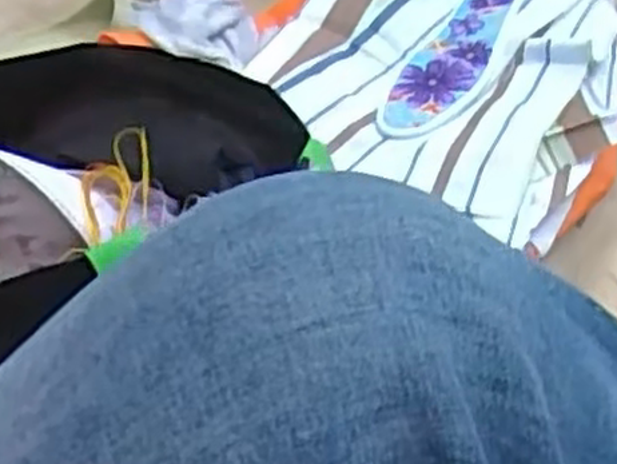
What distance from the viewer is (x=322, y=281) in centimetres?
22.3

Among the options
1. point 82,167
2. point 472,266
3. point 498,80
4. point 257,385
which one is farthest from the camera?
point 498,80

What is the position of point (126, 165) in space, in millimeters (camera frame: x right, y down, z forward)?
(-104, -39, 577)

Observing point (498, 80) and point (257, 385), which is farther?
point (498, 80)

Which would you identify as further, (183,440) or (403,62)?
(403,62)

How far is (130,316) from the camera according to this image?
232 mm

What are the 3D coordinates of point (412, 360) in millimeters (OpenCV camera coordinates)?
(23, 28, 216)

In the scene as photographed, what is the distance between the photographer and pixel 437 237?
0.241 m

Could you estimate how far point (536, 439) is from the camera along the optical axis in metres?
0.229

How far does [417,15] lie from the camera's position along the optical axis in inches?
32.15

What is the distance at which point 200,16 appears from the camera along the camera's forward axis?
815 millimetres

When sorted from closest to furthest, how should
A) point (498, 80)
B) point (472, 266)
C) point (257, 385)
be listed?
point (257, 385) → point (472, 266) → point (498, 80)

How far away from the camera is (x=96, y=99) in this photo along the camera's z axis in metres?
0.591

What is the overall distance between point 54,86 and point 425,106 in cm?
28.5

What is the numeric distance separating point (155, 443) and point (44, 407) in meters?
0.032

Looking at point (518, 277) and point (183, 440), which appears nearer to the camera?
point (183, 440)

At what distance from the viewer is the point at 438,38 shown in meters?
0.792

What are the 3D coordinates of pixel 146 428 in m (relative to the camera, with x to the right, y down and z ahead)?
(-0.034, 0.042, 0.217)

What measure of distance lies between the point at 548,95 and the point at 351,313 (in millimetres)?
570

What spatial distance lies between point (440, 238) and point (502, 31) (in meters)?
0.570

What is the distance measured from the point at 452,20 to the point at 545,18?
0.254ft

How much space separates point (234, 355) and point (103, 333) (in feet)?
0.114

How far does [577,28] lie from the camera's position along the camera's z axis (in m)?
0.766
